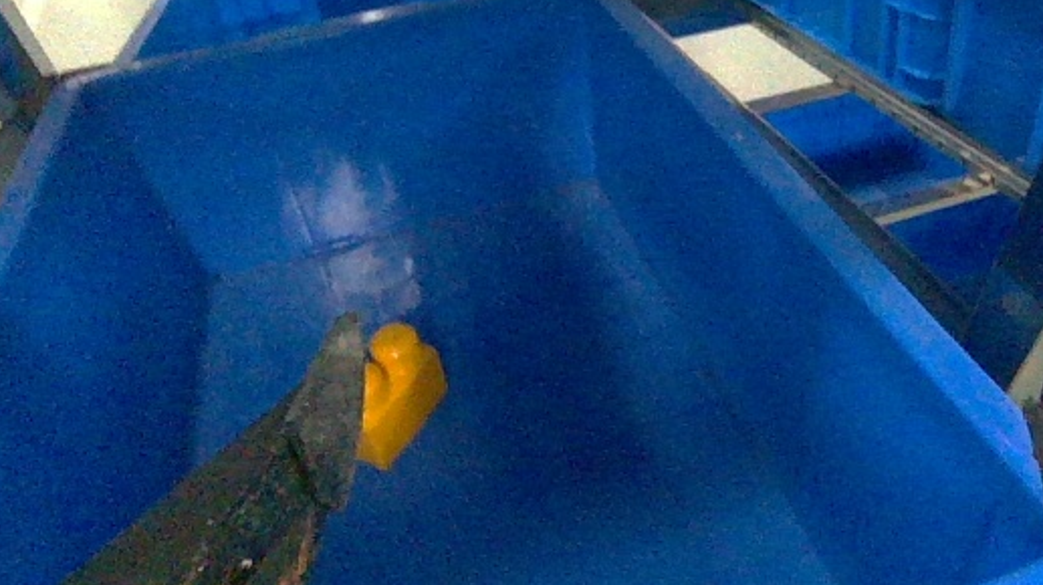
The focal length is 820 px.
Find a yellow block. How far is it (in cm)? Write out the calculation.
Position in the image: (404, 368)
Opposite edges: (398, 454), (411, 327)
Apparent span = sqrt((411 - 398)^2 + (454 - 327)^2) = 128 px
Physical span ≈ 7.4 cm
Depth = focal length * physical span / apparent span = 820 * 7.4 / 128 = 47.4 cm
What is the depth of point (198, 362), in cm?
54.2
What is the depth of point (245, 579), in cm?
7.6
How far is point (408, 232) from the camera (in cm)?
63.5
